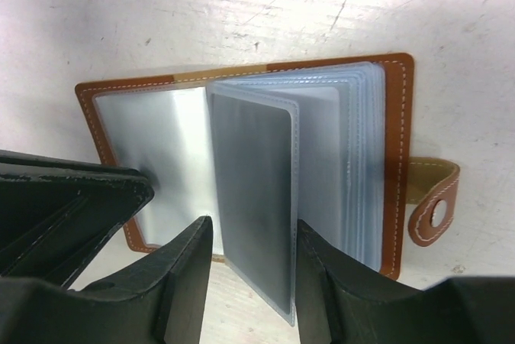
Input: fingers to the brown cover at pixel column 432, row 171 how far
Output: Around 8.1 cm.
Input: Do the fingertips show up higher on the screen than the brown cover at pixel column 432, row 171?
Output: No.
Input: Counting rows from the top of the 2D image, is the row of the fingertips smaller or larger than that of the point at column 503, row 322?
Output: Smaller.
